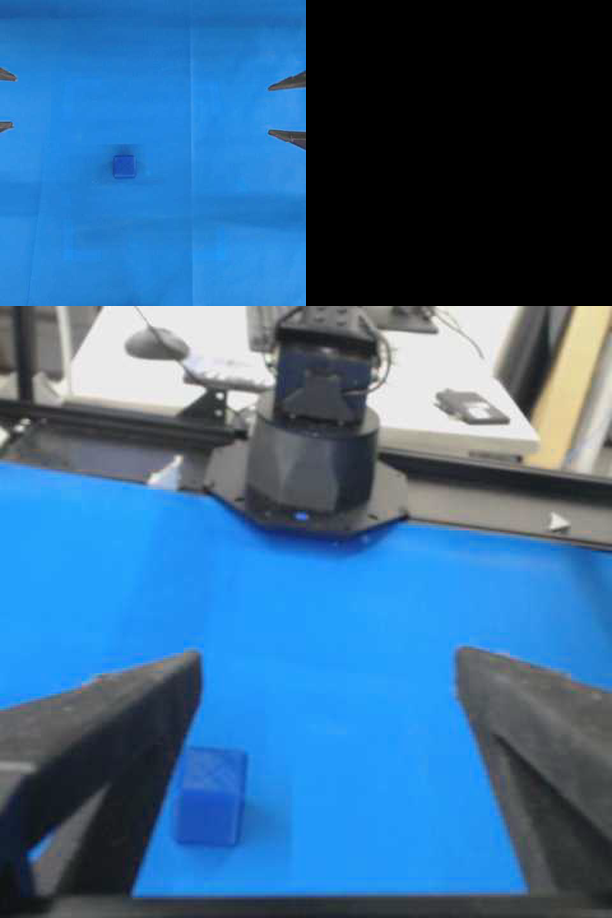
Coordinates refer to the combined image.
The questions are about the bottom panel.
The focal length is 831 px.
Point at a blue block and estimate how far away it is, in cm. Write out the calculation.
Pixel: (209, 795)
Opposite edges: (204, 845), (215, 749)
Span in the image = sqrt((215 - 204)**2 + (845 - 749)**2) = 97 px
Actual span ~ 5.5 cm
Distance = focal length * actual span / span in the image = 831 * 5.5 / 97 = 47.1 cm
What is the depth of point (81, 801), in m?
0.10
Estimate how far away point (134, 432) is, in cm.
90.0
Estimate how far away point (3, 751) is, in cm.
9.3
